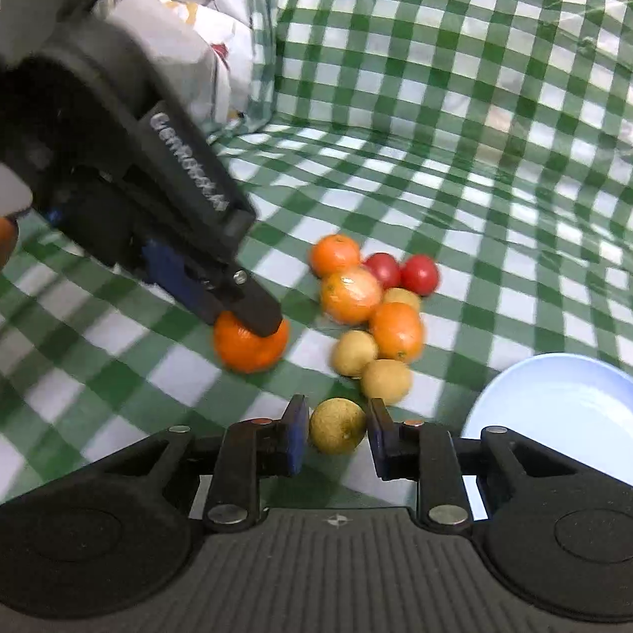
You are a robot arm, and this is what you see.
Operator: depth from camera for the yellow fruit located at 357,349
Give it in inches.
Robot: 8.5 inches
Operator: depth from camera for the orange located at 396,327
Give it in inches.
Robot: 8.8 inches
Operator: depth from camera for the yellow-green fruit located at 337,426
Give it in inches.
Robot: 5.0 inches
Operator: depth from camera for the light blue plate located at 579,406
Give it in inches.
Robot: 8.4 inches
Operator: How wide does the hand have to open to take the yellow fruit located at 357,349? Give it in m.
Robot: 0.029 meters
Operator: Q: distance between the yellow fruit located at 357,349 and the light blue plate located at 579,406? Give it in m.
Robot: 0.161 meters
